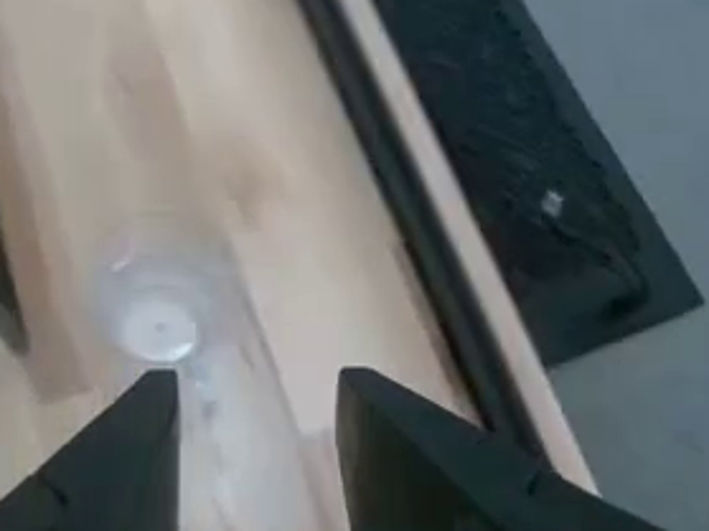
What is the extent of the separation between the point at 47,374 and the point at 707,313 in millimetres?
1325

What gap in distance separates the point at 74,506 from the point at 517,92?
2.815ft

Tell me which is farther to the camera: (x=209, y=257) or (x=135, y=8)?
(x=135, y=8)

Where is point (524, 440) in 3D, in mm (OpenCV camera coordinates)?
(85, 91, 458)

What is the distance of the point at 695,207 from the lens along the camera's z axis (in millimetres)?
1591

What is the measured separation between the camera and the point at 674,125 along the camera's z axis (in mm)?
1644

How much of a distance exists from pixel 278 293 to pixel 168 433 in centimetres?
38.2

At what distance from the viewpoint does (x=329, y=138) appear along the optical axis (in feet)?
1.66

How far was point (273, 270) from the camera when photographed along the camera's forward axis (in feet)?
1.54

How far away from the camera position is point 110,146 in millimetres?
472

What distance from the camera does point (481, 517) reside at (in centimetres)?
7.1

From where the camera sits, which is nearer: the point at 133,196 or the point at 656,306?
the point at 133,196

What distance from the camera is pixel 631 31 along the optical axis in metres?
1.70

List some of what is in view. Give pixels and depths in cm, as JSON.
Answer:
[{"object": "small cup", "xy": [161, 306], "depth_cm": 44.8}]

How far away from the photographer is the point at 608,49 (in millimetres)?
1673

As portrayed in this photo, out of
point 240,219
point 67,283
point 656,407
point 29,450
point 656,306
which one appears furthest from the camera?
point 656,407

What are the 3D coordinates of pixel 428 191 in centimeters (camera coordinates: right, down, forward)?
(3.9, -4.2, 49.2)

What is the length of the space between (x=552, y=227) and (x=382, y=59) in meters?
0.36
